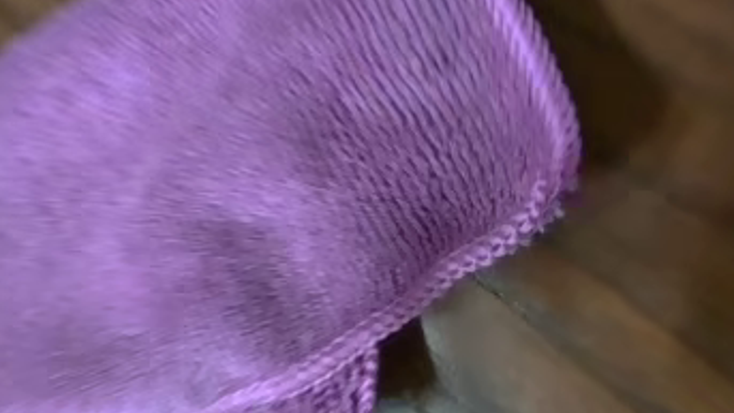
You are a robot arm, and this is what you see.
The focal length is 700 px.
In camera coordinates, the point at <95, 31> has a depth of 153 mm.
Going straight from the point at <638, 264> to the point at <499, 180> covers 30 mm.
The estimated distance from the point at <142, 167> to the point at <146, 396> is 49 mm.
